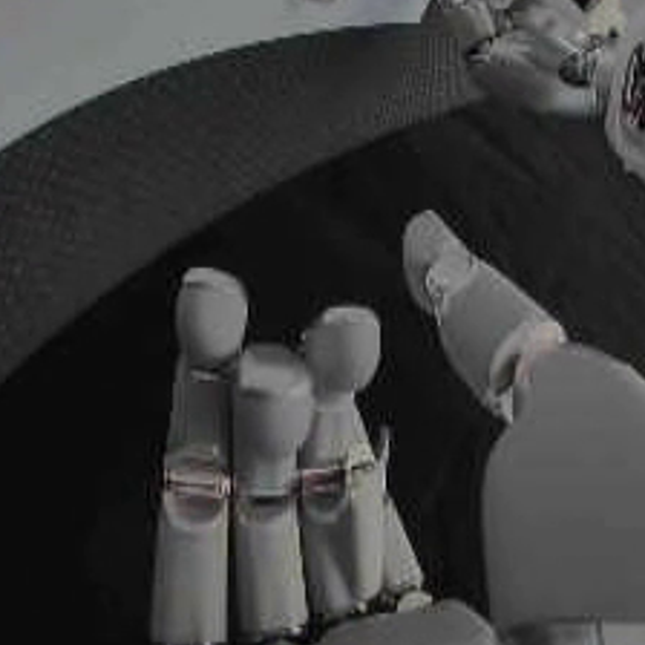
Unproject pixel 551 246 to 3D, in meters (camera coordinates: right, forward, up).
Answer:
(0.681, 1.033, 0.205)

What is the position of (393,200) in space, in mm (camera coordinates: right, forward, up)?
(155, 872, 227)

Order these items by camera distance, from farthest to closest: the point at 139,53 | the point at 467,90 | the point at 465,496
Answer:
1. the point at 465,496
2. the point at 467,90
3. the point at 139,53

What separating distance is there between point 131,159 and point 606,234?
1.55 metres

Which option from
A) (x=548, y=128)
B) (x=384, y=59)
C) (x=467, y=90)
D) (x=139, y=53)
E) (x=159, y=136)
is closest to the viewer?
(x=139, y=53)

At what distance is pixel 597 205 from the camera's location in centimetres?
126.1

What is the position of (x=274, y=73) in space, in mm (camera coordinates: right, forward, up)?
(-39, 262, 140)

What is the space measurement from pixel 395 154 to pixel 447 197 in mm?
159

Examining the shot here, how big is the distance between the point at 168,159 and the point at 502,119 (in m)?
1.30

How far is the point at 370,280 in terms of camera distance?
76.7cm

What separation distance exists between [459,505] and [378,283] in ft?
1.25

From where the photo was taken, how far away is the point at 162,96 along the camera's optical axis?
0.21 meters

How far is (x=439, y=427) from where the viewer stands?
27.41 inches

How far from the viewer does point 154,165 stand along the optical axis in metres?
0.24

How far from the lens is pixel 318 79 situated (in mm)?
301

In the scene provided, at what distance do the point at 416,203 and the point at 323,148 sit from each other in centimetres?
55.2

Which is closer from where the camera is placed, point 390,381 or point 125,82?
point 125,82

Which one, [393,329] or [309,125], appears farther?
[393,329]

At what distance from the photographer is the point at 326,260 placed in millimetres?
750

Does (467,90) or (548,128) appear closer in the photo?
(467,90)

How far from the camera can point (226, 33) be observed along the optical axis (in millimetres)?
202

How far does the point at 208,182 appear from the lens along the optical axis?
29.6 centimetres

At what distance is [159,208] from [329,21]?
0.16 metres
